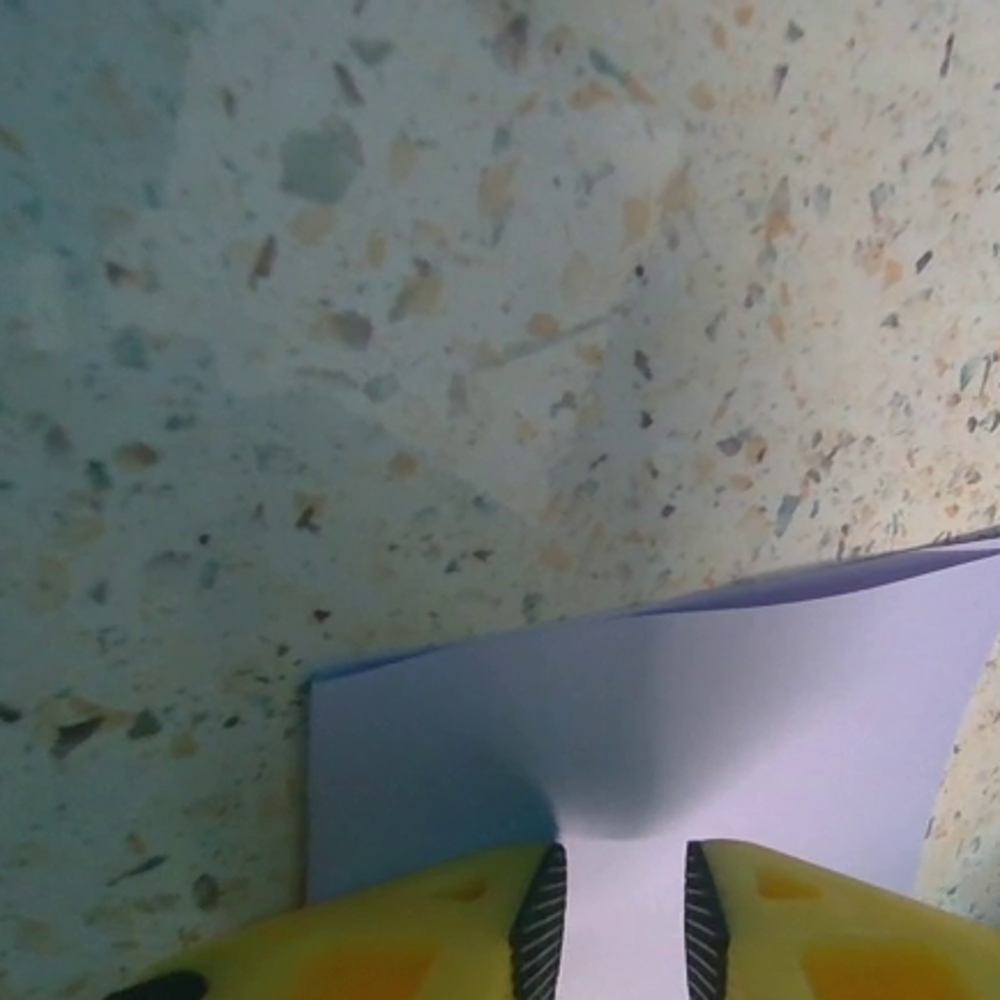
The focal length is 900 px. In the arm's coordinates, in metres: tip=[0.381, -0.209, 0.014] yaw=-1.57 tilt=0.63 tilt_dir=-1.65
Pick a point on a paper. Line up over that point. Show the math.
Paper: at (777, 713)
Where the gripper would land: (593, 854)
Gap right in the picture: about 0.026 m
Gap up in the picture: about 0.008 m
Picture right, in the arm's axes = (cos(yaw), sin(yaw)) = (cos(-1.57), sin(-1.57)) = (0.001, -1.000)
Picture up, in the arm's axes = (-sin(yaw), cos(yaw)) = (1.000, 0.001)
Move = gap right * picture right + gap up * picture up = 0.026 * (0.001, -1.000) + 0.008 * (1.000, 0.001) = (0.008, -0.026) m
Goal = tip + move = (0.381, -0.209) + (0.008, -0.026) = (0.389, -0.235) m
Length of the move = sqrt(0.008^2 + (-0.026)^2) = 0.027 m
Lined up already (within 0.02 m)? 0.027 >= 0.02, so no
